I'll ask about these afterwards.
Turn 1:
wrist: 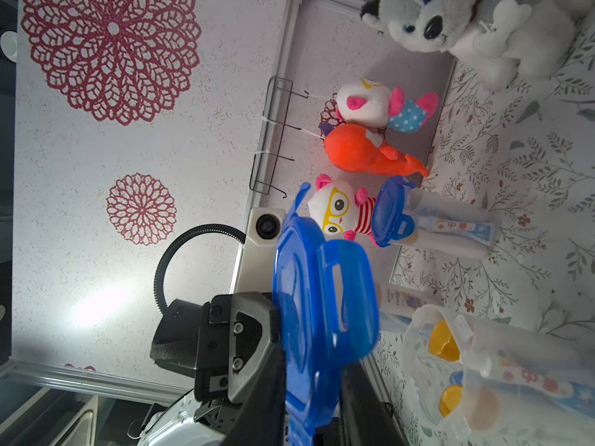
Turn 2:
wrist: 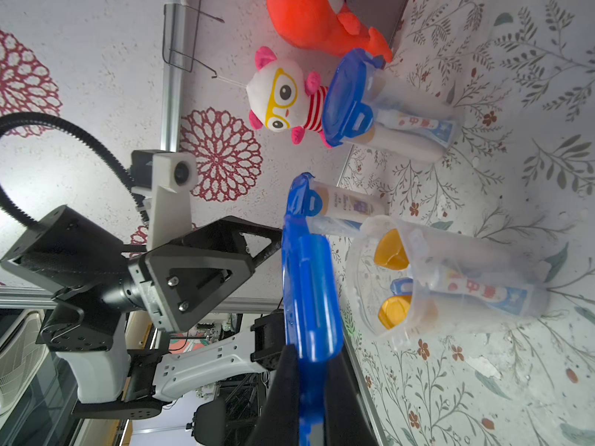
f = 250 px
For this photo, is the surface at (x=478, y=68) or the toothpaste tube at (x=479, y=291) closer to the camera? toothpaste tube at (x=479, y=291)
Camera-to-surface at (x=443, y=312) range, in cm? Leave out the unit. 16.0
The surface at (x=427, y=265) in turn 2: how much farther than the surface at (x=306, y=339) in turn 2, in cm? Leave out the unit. 6.3
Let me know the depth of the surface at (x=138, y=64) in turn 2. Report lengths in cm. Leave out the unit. 47.2
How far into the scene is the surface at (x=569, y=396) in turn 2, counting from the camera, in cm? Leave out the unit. 16.9
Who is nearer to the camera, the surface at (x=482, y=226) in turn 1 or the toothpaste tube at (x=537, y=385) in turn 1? toothpaste tube at (x=537, y=385) in turn 1
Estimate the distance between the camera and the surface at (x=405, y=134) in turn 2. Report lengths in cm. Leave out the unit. 27.0
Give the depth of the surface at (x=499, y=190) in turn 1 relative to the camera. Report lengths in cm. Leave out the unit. 32.2
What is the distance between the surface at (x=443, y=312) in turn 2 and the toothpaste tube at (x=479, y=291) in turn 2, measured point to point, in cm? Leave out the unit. 3.0
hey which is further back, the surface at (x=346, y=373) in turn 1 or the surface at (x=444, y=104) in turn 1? surface at (x=444, y=104) in turn 1
